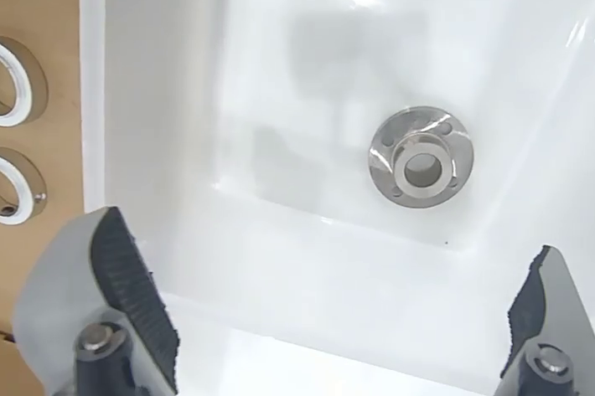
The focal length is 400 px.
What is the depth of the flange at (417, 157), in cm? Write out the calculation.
True size ≈ 5.6 cm
Edge pixels: (368, 157), (473, 157)
Size in the image = 473 - 368 = 105 px
Distance = focal length × true size / size in the image = 400 × 5.6 / 105 = 21.3 cm
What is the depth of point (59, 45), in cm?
21.5
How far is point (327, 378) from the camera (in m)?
0.314
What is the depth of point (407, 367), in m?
0.298
